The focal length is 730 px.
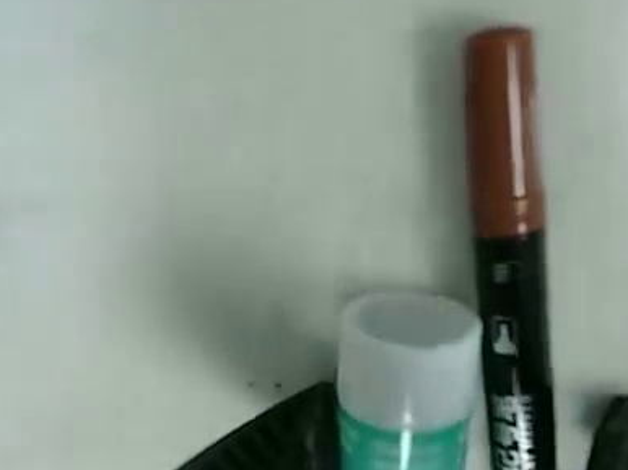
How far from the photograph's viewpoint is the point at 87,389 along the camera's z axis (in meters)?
0.15

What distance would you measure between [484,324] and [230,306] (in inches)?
1.85

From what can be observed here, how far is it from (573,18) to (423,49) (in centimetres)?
2.4

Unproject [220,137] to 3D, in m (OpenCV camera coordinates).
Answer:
(-0.016, -0.016, 0.128)

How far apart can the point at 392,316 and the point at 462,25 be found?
1.88 inches

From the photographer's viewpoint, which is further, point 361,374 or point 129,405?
point 129,405

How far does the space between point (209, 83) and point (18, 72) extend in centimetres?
3.2

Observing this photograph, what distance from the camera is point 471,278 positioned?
0.13 meters

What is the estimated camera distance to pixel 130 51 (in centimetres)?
12.5

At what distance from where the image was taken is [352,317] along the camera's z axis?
117 millimetres

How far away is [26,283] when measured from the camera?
142mm

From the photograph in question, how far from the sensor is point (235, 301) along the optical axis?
13.8cm

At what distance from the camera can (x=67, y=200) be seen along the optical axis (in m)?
0.14

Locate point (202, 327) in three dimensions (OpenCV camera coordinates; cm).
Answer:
(-2.1, 1.8, 14.0)

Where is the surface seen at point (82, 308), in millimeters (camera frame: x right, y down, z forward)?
(-43, 14, 142)

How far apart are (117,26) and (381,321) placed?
6.3cm

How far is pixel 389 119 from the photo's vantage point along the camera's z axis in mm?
123

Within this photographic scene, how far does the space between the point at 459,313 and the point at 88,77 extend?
0.240 ft

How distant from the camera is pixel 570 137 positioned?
12.0 centimetres
